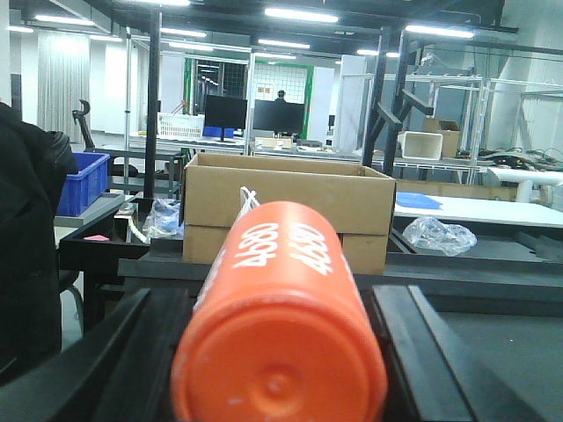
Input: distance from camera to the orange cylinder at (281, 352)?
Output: 78 mm.
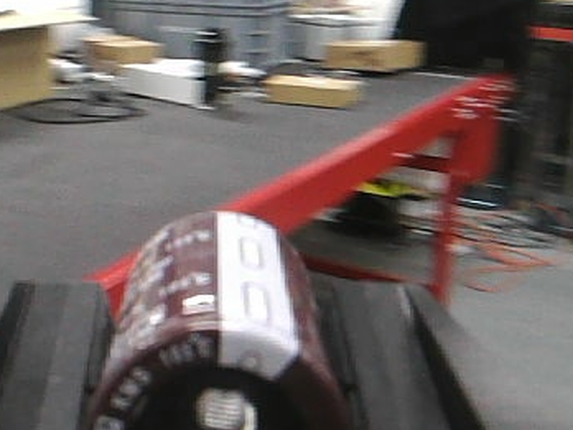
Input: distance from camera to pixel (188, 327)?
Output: 93 mm.
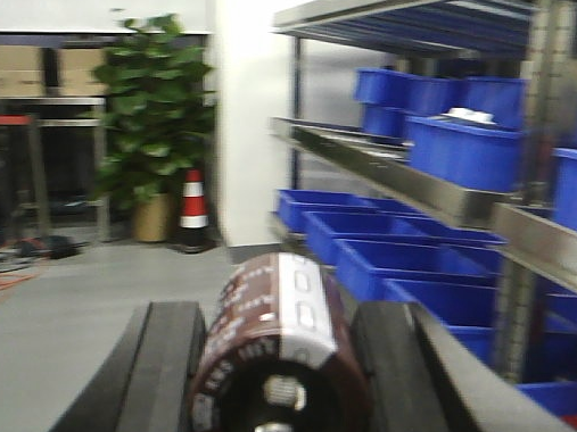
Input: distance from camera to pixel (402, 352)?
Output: 99 mm.
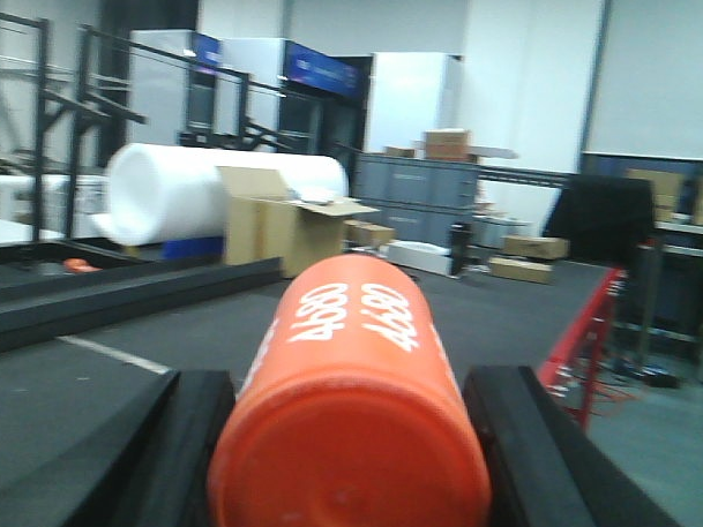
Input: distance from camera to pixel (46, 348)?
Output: 1146 mm.
